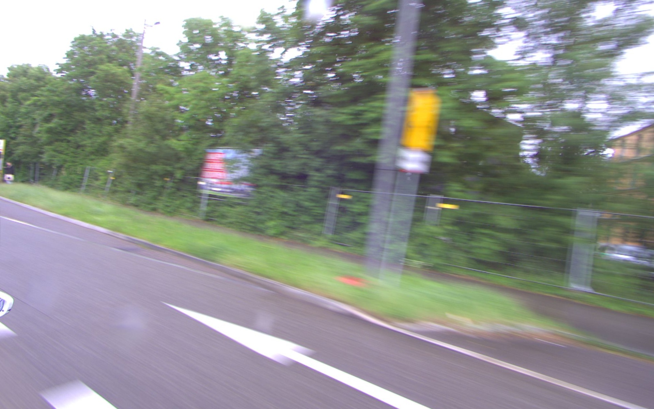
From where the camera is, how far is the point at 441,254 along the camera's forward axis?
9430 millimetres

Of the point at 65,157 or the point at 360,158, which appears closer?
the point at 360,158

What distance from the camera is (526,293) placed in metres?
7.74

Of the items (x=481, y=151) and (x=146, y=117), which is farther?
(x=146, y=117)

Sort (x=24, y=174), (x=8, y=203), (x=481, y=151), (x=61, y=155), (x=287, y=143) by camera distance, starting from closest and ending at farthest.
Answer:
(x=481, y=151) < (x=287, y=143) < (x=8, y=203) < (x=61, y=155) < (x=24, y=174)

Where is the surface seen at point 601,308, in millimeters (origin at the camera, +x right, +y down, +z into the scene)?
(5736, 1915, 7078)

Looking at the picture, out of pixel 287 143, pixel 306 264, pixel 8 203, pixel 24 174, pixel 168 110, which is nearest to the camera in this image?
pixel 306 264

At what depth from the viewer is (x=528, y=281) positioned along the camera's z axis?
8.10m

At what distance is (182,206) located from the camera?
17.0m

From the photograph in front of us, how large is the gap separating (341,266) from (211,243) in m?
3.32

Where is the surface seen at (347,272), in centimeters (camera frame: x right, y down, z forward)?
(36, 110, 653)

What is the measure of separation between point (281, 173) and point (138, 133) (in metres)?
9.43

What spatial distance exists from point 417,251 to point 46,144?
3034 cm

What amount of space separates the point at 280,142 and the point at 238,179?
236cm

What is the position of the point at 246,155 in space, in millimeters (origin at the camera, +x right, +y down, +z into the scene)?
(-3769, -2596, 15523)

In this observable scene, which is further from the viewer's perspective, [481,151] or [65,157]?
[65,157]

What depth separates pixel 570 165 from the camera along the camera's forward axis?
32.1ft

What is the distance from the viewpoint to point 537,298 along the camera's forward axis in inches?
292

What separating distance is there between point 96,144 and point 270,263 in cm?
2395

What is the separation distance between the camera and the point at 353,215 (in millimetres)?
11290

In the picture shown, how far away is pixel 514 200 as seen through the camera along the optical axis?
10.1m

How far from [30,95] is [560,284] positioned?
4311cm

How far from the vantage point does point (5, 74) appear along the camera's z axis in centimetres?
4064
